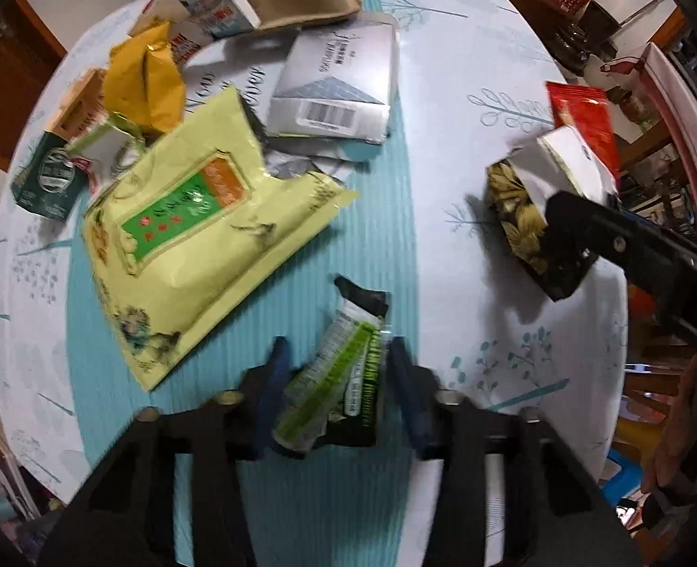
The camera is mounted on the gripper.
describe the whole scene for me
A black gripper is over a table with a white and teal patterned covering, with a small crumpled green and black wrapper between its fingers. A large yellow packet, a silver-white box and other small packets are grouped at the upper left, and a black and gold packet and a red one are on the right. Some cluttered background shows past the table's edge.
From this vantage point, how far off is the teal runner at pixel (375, 235)? (Unit: m) Return JSON.
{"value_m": 0.140}
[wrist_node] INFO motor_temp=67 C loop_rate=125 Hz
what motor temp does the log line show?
67 C
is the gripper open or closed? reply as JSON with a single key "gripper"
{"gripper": "open"}
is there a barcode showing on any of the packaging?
Yes, there is.
